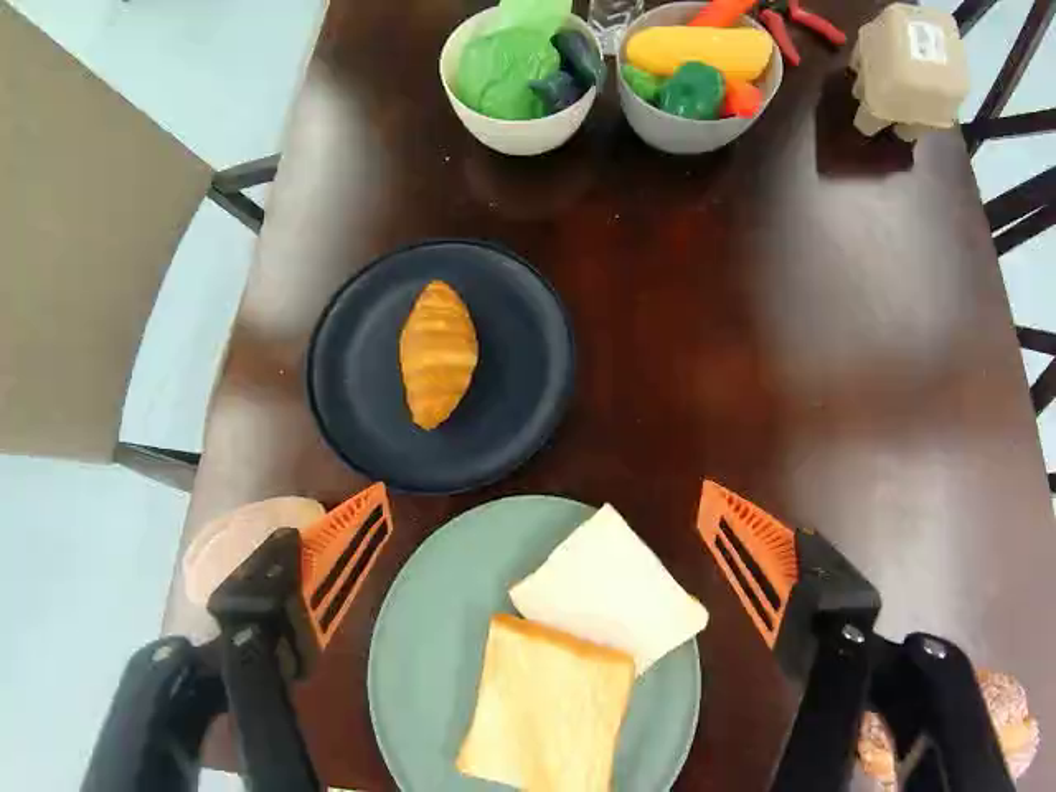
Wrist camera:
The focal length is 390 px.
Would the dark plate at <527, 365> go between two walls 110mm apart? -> No
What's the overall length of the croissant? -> Roughly 136mm
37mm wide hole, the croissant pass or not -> No
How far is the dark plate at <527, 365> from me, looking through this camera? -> Roughly 381mm
